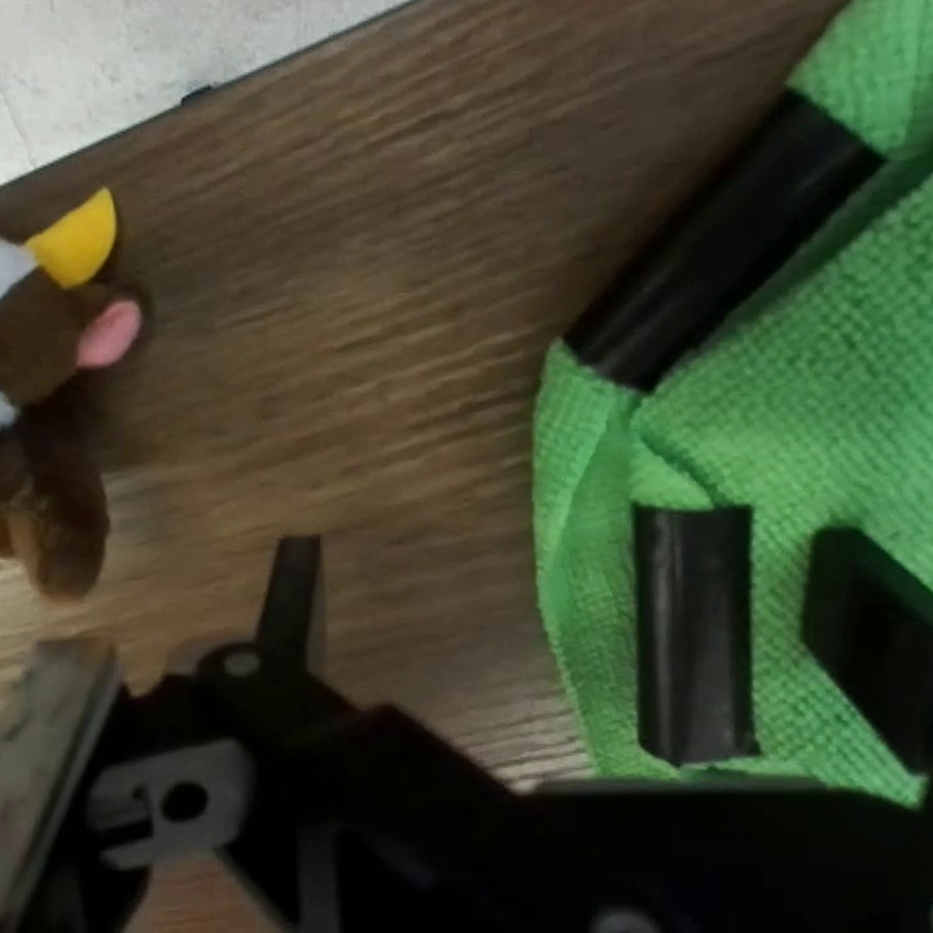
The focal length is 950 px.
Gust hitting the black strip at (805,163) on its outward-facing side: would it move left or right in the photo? left
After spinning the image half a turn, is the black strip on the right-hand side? no
